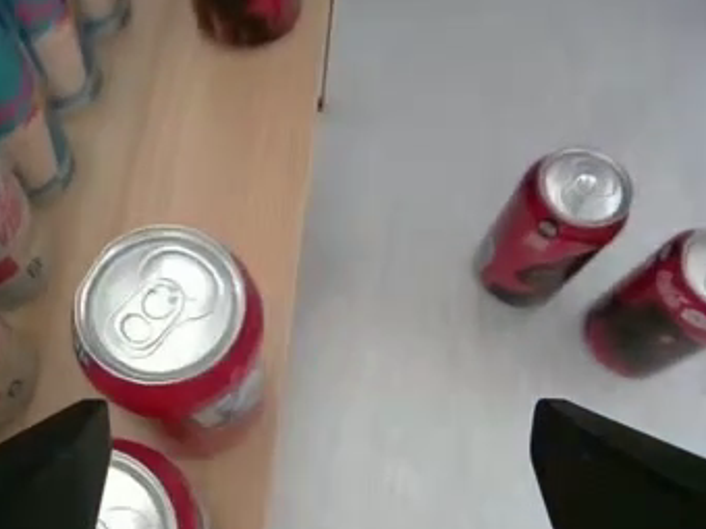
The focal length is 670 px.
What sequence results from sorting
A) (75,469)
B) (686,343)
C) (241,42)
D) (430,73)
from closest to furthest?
(75,469) < (241,42) < (686,343) < (430,73)

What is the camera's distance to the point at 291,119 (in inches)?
15.07

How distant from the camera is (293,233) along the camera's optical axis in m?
0.35

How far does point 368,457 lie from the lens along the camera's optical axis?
45.6 centimetres

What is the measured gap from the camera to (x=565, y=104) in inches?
23.32

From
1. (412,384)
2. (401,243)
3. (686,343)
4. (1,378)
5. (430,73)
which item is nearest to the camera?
(1,378)

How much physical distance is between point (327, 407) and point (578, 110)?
325 millimetres

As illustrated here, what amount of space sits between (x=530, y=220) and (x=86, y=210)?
0.26m

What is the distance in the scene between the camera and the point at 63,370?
309mm

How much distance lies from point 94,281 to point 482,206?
0.39m

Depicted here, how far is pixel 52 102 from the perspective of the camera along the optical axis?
348mm

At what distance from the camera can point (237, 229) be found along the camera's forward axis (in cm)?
35.2

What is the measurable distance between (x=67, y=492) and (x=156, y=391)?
118 mm

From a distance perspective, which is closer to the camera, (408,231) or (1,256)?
(1,256)

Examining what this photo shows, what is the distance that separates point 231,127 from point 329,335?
0.18m

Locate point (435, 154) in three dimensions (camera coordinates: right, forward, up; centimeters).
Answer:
(6.3, 56.0, 8.7)

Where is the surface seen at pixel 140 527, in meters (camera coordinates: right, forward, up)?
(-0.058, 0.175, -0.073)

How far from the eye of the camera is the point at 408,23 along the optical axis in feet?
2.00

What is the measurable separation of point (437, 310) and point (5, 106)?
1.077 feet

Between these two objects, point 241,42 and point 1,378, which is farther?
point 241,42

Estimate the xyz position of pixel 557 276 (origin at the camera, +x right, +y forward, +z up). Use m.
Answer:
(0.129, 0.455, -0.009)

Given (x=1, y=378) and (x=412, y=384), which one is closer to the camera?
(x=1, y=378)

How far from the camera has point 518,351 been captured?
1.638 feet
